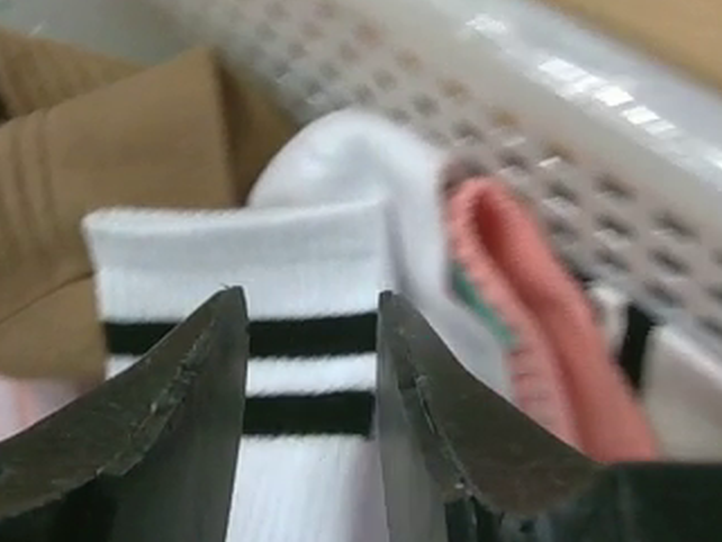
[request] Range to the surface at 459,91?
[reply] Around 15.0 centimeters.
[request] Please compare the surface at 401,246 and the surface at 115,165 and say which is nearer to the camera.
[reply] The surface at 401,246 is nearer.
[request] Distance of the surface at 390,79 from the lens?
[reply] It's roughly 16.7 centimeters from the lens.
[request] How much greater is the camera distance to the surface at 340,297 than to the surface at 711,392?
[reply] Roughly 2.7 centimeters.
